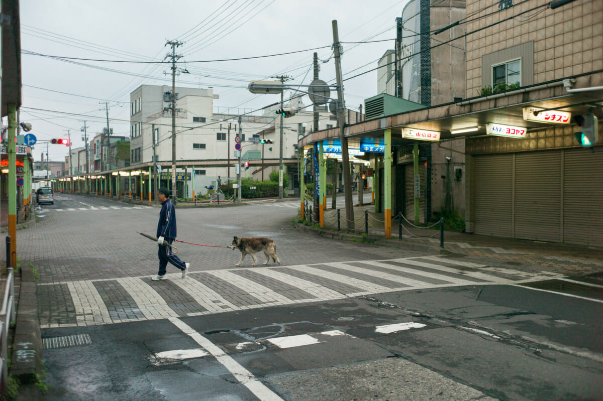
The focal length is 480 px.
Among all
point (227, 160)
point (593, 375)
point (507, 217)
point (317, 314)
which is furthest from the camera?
point (227, 160)

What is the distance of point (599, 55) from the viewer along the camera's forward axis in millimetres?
14617

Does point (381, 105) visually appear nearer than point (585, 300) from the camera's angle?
No

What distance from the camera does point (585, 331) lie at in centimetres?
624

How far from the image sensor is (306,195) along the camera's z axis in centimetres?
2605

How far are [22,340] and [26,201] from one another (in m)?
34.1

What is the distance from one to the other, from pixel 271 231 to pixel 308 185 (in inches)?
180

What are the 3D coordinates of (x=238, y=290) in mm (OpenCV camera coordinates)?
(-1187, 1693, 9070)

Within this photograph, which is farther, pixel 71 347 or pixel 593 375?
pixel 71 347

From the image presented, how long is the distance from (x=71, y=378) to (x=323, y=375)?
2.52 metres

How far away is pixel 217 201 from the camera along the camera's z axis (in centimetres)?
4950

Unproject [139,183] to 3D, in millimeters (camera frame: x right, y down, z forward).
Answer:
(-23047, -2366, 68750)

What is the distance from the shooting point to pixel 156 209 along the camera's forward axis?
41312 millimetres

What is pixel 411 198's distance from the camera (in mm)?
23469

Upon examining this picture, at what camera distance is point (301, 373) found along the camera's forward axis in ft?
16.0

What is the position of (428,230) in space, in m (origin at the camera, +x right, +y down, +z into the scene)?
(5.22, 1.24, 19.81)

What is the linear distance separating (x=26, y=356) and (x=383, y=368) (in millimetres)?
3508

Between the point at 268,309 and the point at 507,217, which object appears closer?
the point at 268,309

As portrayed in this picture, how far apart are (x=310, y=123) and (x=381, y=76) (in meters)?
30.4

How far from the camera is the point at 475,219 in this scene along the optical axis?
1878cm

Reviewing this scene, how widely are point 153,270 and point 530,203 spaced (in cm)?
1251

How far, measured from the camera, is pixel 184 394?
14.4 feet

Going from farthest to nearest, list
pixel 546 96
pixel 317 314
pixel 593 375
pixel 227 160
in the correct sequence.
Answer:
pixel 227 160 → pixel 546 96 → pixel 317 314 → pixel 593 375
